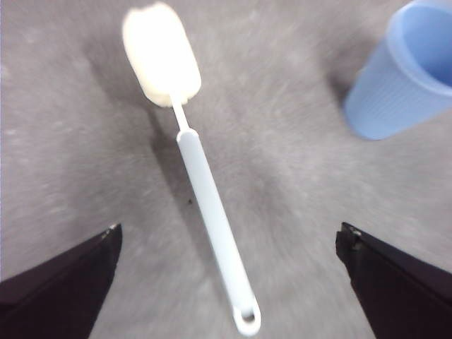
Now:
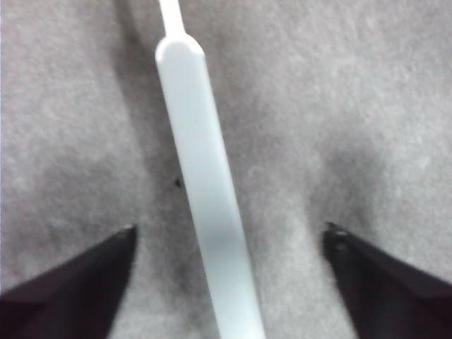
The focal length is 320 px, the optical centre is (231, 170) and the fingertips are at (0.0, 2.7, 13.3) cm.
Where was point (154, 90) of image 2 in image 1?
[174, 155]
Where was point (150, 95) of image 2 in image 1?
[172, 158]
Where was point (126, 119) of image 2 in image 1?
[160, 172]
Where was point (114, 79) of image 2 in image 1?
[152, 152]
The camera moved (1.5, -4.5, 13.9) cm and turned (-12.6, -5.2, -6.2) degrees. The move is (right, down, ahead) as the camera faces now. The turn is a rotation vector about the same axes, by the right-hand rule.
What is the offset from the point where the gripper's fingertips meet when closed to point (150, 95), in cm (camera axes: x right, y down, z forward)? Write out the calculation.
In image 1: (172, 158)
Lens distortion: small
Without the rotation = (172, 158) rotated by (12.6, 5.2, 6.2) degrees = (206, 81)
Disparity in x = 206 - 150 = 56 px
Pixels from centre = 206 - 231 = -25 px
Depth = (focal length * move right - pixels from centre * move ahead) / disparity = (320 * 1.5 - (-25) * 13.9) / 56 = (480 - (-347.5)) / 56 = 827.5 / 56 = 14.8 cm
Right of the camera = (x - centre x) * depth / focal length = (150 - 231) * 14.8 / 320 = -3.7 cm
Down from the camera = (y - centre y) * depth / focal length = (95 - 170) * 14.8 / 320 = -3.5 cm
Offset = (right, down, depth) - fingertips = (-3.7, -3.5, 14.8) - (0.0, 2.7, 13.3) = (-3.7, -6.2, 1.5) cm
Would closing now pinch that exact spot? no
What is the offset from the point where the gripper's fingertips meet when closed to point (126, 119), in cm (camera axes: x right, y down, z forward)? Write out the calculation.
In image 1: (160, 172)
Lens distortion: small
Without the rotation = (160, 172) rotated by (12.6, 5.2, 6.2) degrees = (193, 95)
Disparity in x = 193 - 126 = 67 px
Pixels from centre = 193 - 231 = -38 px
Depth = (focal length * move right - pixels from centre * move ahead) / disparity = (320 * 1.5 - (-38) * 13.9) / 67 = (480 - (-528.2)) / 67 = 1008.2 / 67 = 15.0 cm
Right of the camera = (x - centre x) * depth / focal length = (126 - 231) * 15.0 / 320 = -4.9 cm
Down from the camera = (y - centre y) * depth / focal length = (119 - 170) * 15.0 / 320 = -2.4 cm
Offset = (right, down, depth) - fingertips = (-4.9, -2.4, 15.0) - (0.0, 2.7, 13.3) = (-4.9, -5.1, 1.7) cm
Would closing now pinch that exact spot? no
